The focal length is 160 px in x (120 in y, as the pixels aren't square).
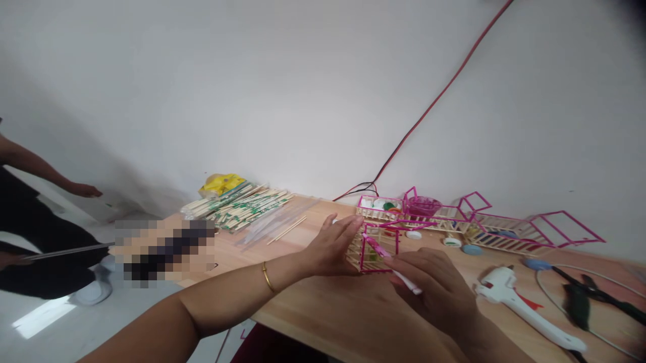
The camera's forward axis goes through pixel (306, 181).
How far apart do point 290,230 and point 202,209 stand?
0.259 m

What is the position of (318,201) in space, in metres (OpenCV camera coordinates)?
(0.041, 0.088, 0.537)

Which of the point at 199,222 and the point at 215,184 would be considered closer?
the point at 199,222

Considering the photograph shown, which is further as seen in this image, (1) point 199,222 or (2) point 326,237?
(1) point 199,222

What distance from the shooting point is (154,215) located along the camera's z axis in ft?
4.738

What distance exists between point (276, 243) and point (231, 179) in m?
0.293

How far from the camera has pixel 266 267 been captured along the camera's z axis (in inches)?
10.93

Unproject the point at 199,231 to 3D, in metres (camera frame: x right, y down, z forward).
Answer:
(-0.269, 0.168, 0.402)

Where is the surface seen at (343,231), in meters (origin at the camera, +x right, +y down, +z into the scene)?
(0.067, 0.120, 0.289)

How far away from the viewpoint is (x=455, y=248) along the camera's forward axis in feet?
1.260

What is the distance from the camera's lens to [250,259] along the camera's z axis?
34.8 centimetres

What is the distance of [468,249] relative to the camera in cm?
37.5

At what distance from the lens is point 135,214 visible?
1402 mm

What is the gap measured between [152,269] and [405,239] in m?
0.567

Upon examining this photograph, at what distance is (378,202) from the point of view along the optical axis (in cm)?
45.4

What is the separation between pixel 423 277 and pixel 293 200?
0.402 m

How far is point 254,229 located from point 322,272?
22.6 centimetres

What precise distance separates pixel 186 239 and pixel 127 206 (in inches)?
63.76

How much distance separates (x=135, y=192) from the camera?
1405 mm

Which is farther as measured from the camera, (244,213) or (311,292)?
(244,213)

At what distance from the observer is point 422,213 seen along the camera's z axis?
1.342 feet
